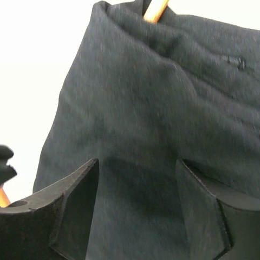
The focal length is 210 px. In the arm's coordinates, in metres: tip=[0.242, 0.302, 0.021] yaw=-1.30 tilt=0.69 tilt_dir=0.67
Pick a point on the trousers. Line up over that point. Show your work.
Trousers: at (181, 98)
Spot straight below the gripper: (138, 163)
Offset right in the image ≈ 0.028 m
Offset up in the image ≈ 0.046 m
Image right, in the arm's axes = (cos(yaw), sin(yaw)) = (cos(-1.30), sin(-1.30)) = (0.267, -0.964)
Image up, in the arm's axes = (-sin(yaw), cos(yaw)) = (0.964, 0.267)
Move = offset right × image right + offset up × image up = 0.028 × (0.267, -0.964) + 0.046 × (0.964, 0.267) = (0.052, -0.015) m
Target = tip + move = (0.242, 0.302) + (0.052, -0.015) = (0.294, 0.287) m
Length of the move = √(0.052² + (-0.015)²) = 0.054 m
Already lined up (within 0.02 m)? 0.054 ≥ 0.02, so no
